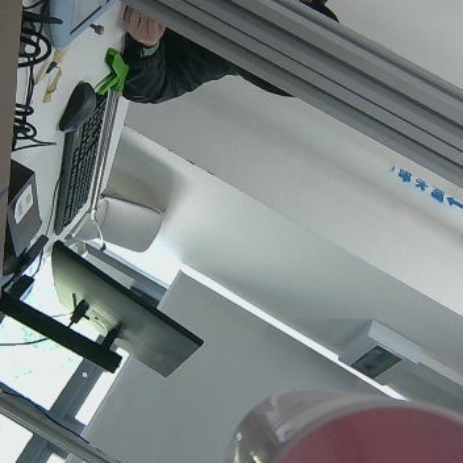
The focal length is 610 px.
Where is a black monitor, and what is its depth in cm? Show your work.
Position in the image: (122, 313)
Opposite edges: (52, 270), (186, 357)
Apparent size = sqrt((186 - 52)^2 + (357 - 270)^2) = 160 px
True size ≈ 30.9 cm
Depth = focal length * true size / apparent size = 610 * 30.9 / 160 = 117.8 cm
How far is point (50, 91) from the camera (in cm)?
104.6
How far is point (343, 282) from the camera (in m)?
2.538
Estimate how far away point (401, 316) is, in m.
2.525
